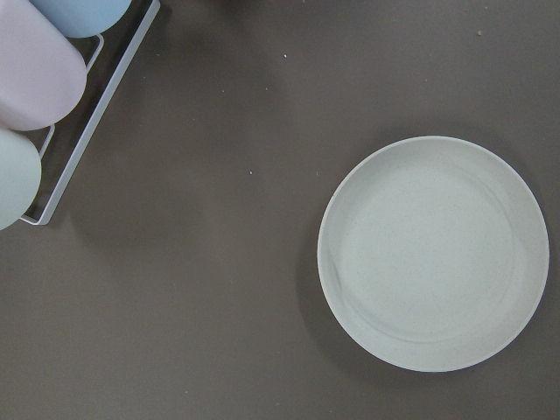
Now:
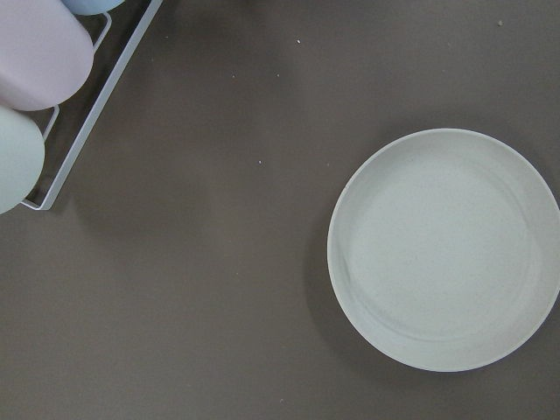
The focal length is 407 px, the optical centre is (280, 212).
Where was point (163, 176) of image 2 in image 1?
[157, 188]
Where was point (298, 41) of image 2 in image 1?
[285, 56]
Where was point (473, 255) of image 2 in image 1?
[460, 258]
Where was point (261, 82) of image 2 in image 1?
[250, 96]
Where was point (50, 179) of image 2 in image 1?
[47, 195]
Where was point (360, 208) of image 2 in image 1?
[348, 215]
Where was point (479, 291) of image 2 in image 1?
[466, 293]
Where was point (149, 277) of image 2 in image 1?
[145, 287]
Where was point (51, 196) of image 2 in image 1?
[48, 211]
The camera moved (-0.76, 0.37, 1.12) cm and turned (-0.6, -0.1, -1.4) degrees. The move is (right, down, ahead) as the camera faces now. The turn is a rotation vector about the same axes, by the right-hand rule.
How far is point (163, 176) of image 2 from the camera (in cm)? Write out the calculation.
Match in image 1: (157, 188)
Lens distortion: small
Corrected for the turn = (157, 188) rotated by (0.6, 0.1, 1.4) degrees = (158, 181)
Disparity in x = 158 - 163 = -5 px, too small to triangulate
Depth by eye ≈ 35.7 cm
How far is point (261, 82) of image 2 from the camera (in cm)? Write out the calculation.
Match in image 1: (250, 96)
Lens distortion: small
Corrected for the turn = (250, 96) rotated by (0.6, 0.1, 1.4) degrees = (254, 91)
Disparity in y = 91 - 82 = 9 px, too small to triangulate
Depth by eye ≈ 36.0 cm
